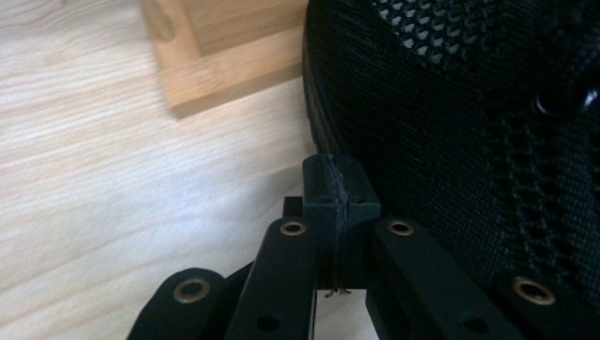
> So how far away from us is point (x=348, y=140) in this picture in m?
0.099 m.
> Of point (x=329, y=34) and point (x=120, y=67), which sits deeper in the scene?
Point (x=120, y=67).
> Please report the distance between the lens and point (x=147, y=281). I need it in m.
0.110 m.
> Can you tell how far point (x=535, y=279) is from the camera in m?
0.058 m.
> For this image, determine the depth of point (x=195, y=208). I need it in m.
0.120 m.
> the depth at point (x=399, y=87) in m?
0.113 m.
